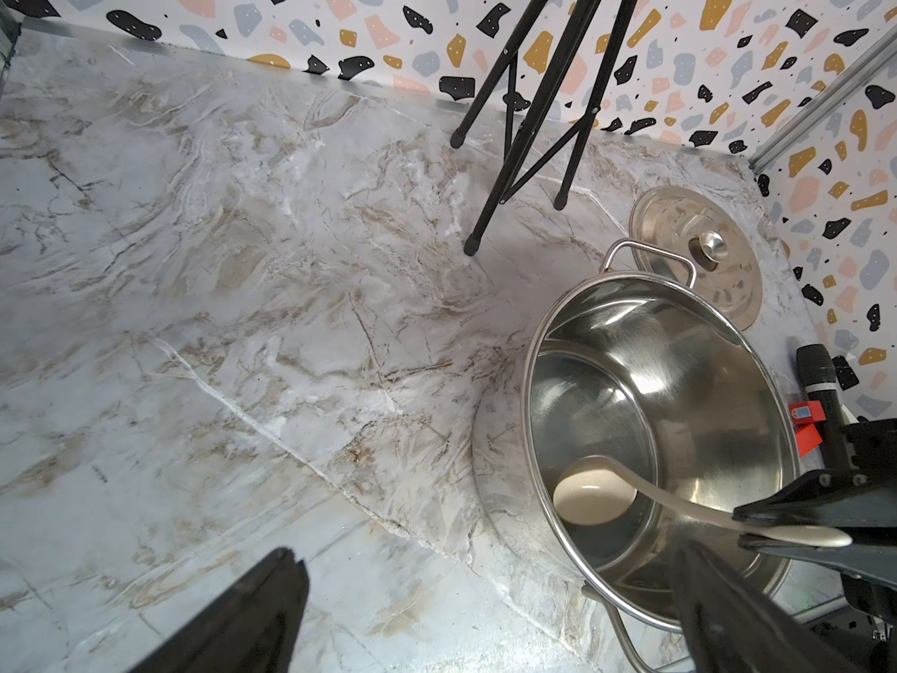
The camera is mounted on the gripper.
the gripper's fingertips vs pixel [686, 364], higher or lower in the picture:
lower
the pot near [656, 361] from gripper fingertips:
0.401 meters
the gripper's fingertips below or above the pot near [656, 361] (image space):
below
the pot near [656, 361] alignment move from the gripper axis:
right: 0.196 meters, then down: 0.123 meters
